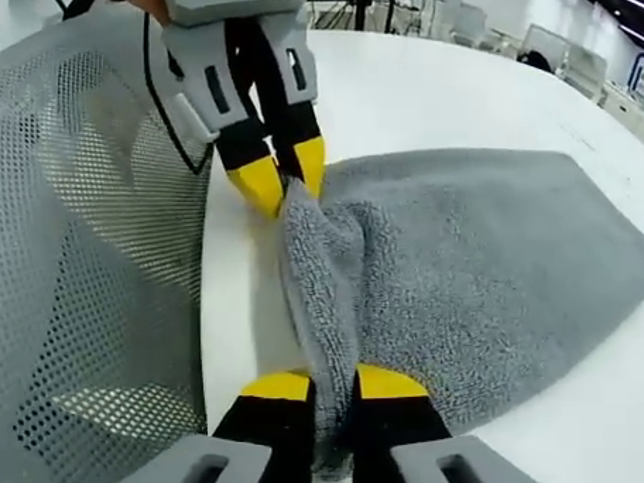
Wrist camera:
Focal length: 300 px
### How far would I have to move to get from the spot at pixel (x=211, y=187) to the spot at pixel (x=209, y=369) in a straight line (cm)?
13.0 centimeters

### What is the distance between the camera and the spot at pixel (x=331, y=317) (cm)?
11.5 centimeters

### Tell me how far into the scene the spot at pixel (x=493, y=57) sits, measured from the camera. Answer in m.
0.695 meters

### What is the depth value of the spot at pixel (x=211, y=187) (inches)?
8.0 inches

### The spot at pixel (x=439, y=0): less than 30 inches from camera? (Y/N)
N

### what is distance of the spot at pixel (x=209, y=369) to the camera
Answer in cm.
12.2 centimeters

